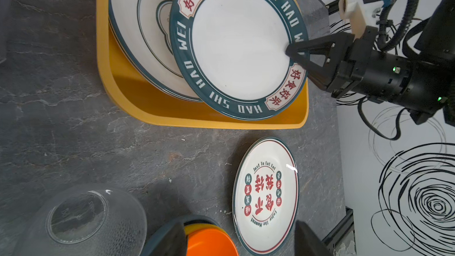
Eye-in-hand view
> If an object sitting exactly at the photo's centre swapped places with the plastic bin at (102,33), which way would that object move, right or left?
left
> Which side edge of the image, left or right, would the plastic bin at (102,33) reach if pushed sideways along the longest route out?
right
